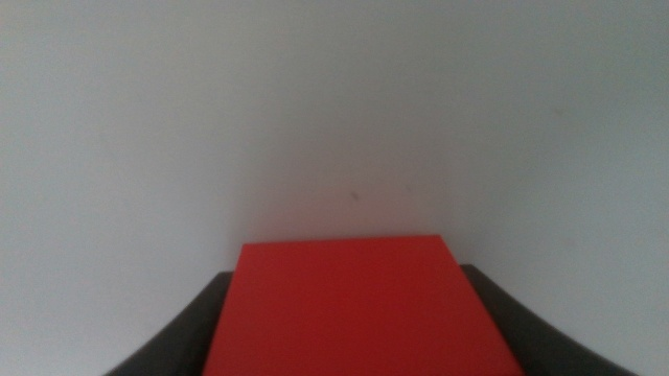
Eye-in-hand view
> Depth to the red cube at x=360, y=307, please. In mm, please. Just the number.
94
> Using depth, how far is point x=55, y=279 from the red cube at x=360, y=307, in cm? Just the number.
7.7
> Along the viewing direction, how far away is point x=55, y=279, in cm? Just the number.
11.7
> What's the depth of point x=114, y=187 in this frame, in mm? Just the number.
111
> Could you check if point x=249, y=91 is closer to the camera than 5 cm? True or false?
false
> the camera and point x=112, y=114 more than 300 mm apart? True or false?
false
